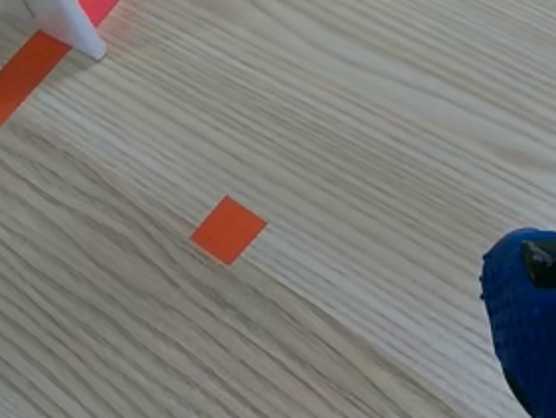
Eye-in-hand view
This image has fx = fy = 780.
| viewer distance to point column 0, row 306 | 27 centimetres |
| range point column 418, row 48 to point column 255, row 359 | 13 centimetres |
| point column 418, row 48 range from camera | 29 centimetres |
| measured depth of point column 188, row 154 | 29 centimetres |
